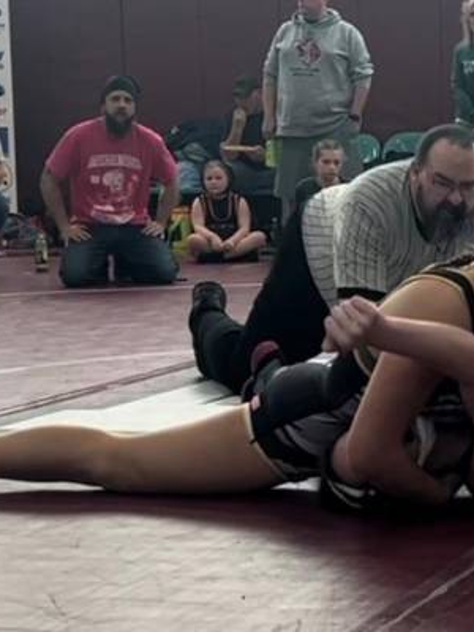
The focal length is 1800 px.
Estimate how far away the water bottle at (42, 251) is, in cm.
1279.7
